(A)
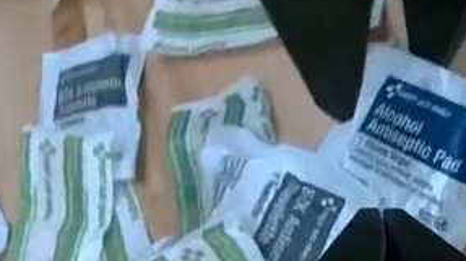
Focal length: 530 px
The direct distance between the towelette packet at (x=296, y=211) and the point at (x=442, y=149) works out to 45 millimetres.
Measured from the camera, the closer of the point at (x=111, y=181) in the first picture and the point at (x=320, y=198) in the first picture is the point at (x=320, y=198) in the first picture.
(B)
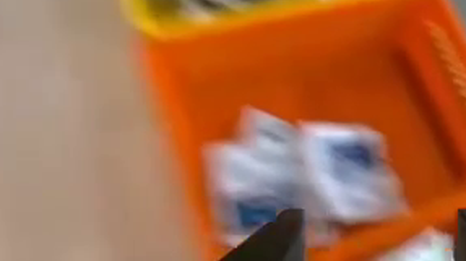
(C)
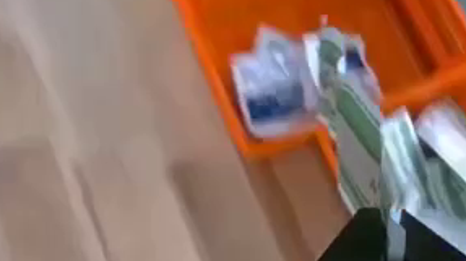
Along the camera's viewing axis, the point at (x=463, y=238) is 263 millimetres out.
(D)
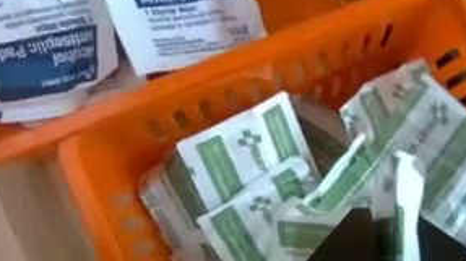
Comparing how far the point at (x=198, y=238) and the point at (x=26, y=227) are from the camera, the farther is the point at (x=26, y=227).
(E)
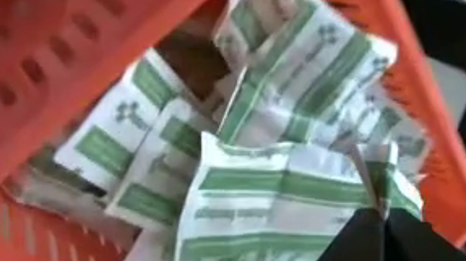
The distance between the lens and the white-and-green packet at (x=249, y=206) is 142 millimetres.
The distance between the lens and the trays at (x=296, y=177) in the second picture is 248 millimetres.
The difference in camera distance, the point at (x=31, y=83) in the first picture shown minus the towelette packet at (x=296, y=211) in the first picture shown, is 72 millimetres.
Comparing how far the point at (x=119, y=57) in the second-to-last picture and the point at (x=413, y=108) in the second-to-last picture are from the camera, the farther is the point at (x=119, y=57) in the second-to-last picture.
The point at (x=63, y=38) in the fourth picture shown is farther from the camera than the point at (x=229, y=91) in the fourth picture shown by 39 millimetres.
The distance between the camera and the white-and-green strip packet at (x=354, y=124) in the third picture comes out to 143 millimetres.
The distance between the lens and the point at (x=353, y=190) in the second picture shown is 247 millimetres.
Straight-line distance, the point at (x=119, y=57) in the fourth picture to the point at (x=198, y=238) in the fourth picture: 65 millimetres.
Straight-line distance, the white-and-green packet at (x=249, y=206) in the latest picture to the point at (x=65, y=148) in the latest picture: 48 millimetres.
